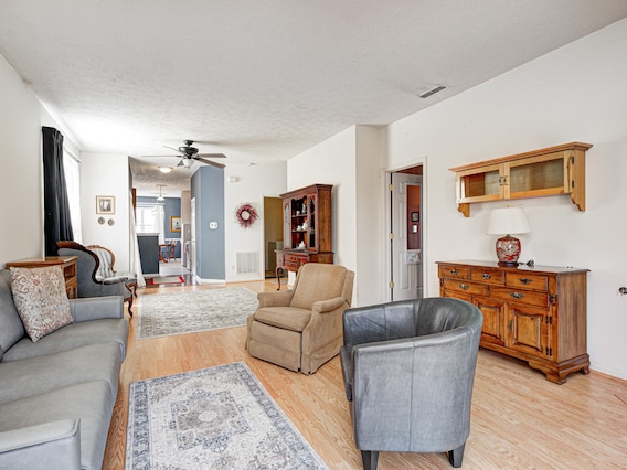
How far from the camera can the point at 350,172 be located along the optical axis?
5164 mm

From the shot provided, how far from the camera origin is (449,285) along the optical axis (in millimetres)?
3528

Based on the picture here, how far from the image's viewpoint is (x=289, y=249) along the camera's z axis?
631cm

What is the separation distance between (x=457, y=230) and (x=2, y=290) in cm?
412

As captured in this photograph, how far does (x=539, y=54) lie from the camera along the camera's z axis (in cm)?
311

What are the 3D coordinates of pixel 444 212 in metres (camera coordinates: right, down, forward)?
(1.57, -0.27, 4.17)

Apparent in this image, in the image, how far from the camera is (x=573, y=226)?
9.74ft

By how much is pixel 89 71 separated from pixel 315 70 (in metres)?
2.13

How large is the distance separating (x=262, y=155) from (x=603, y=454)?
619 centimetres

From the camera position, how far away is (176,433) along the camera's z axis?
1.95 meters

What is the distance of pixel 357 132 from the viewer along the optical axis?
502 centimetres

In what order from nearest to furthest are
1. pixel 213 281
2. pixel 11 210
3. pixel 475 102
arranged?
pixel 11 210
pixel 475 102
pixel 213 281

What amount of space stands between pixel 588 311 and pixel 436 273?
5.28ft

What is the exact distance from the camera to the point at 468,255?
152 inches

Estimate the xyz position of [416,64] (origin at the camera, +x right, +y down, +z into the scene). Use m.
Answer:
(0.95, -1.59, 3.21)

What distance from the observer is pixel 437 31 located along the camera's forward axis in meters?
2.68

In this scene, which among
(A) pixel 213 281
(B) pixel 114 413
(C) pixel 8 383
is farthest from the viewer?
(A) pixel 213 281

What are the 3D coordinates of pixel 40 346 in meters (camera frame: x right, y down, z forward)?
(-1.67, 0.69, 2.00)

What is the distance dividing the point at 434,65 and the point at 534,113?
1015mm

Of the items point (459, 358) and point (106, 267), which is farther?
point (106, 267)

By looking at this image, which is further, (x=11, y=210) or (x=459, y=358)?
(x=11, y=210)

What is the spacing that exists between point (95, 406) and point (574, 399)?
2947 mm

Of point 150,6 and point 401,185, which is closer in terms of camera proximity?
point 150,6
